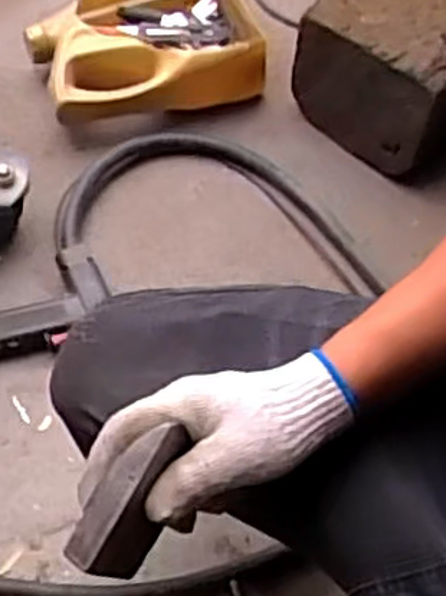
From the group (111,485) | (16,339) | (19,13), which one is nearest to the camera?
(111,485)

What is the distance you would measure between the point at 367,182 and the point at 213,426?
0.685m

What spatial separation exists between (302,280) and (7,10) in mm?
628

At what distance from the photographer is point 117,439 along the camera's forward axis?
489 mm

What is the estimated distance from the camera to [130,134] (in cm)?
116.1

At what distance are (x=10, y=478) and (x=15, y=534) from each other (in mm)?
58

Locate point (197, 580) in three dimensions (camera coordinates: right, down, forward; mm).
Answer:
(-23, 262, 819)

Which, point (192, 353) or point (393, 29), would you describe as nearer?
point (192, 353)

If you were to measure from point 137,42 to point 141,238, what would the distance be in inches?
11.27

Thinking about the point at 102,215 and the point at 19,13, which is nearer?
the point at 102,215

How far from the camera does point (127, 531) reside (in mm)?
482

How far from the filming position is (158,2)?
125.6cm

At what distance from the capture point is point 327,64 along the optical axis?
109.8 cm

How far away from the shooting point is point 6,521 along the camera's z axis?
862 mm

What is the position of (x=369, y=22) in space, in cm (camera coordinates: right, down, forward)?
(17.7, -33.4, 106.0)

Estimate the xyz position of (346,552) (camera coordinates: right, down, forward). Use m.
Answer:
(0.074, 0.153, 0.533)

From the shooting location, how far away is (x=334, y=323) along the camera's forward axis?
61.1 centimetres

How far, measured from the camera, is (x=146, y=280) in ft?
3.402

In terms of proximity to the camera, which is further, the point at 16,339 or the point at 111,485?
the point at 16,339

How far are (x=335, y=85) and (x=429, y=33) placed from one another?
0.420 ft

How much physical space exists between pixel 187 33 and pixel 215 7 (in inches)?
3.38

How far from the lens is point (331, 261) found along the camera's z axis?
3.433 feet

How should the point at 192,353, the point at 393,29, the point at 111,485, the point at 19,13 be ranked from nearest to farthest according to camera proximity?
the point at 111,485 → the point at 192,353 → the point at 393,29 → the point at 19,13
